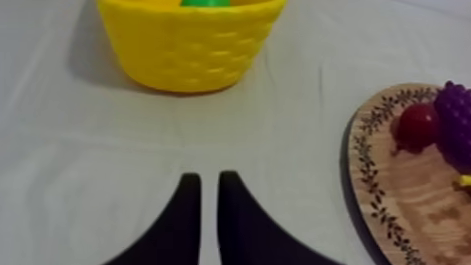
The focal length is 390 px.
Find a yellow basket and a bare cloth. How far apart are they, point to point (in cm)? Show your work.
Yellow basket: pixel (188, 37), depth ≈ 36.0 cm
Bare cloth: pixel (18, 148), depth ≈ 36.7 cm
Offset across the image ≈ 20.7 cm
Depth offset = 36.7 - 36.0 = 0.7 cm
Straight-line distance = √(offset across the image² + depth offset²) = √(20.7² + 0.7²) = 20.7 cm
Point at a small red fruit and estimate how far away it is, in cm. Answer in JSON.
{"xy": [418, 125], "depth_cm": 37.7}
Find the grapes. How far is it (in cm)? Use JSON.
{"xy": [463, 123], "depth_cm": 37.6}
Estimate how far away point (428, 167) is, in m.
0.382
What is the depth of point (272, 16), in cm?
37.1
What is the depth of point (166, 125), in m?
0.407
